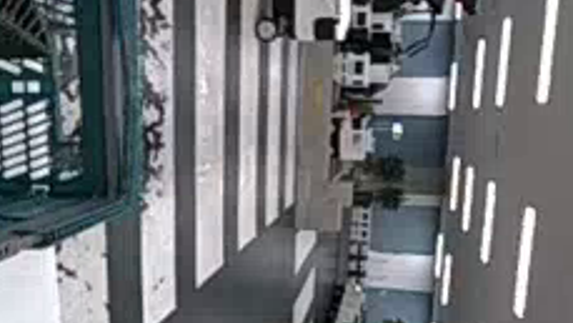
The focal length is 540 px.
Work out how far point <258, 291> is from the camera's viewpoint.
About 4.97 metres
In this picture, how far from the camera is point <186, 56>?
About 2.99 metres
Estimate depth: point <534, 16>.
About 6.74 metres
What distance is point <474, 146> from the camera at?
About 10.04 metres
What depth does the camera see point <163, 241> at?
About 2.75 metres
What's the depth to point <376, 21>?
About 9.59 metres
